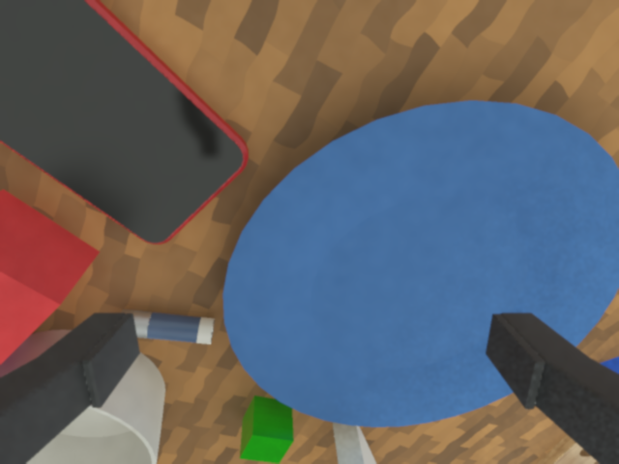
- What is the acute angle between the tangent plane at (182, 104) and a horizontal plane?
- 0 degrees
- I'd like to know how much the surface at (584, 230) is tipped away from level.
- 12 degrees
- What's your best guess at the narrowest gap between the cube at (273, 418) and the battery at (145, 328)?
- 0.067 metres
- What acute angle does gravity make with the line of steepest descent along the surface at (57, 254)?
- 0 degrees
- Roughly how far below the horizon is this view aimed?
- 59 degrees
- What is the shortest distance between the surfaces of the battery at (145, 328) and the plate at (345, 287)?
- 0.010 metres
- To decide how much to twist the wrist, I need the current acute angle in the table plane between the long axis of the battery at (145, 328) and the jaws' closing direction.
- 13 degrees
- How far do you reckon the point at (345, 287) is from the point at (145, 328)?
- 0.111 metres
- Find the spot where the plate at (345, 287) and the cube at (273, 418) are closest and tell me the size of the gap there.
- 0.012 metres
